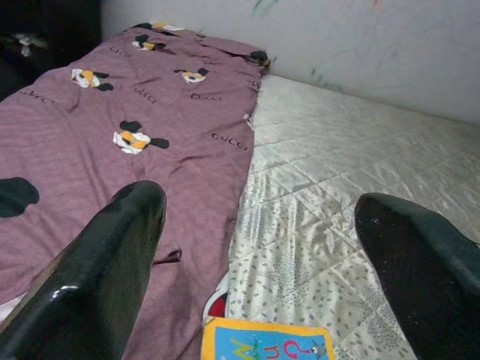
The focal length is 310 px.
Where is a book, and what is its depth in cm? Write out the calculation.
Position in the image: (267, 348)
Opposite edges: (203, 338), (331, 338)
Size in the image = 331 - 203 = 128 px
True size ≈ 18.0 cm
Depth = focal length * true size / size in the image = 310 * 18.0 / 128 = 43.6 cm
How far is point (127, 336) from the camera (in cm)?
7.5
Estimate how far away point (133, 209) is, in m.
0.078
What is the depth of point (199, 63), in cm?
112.2
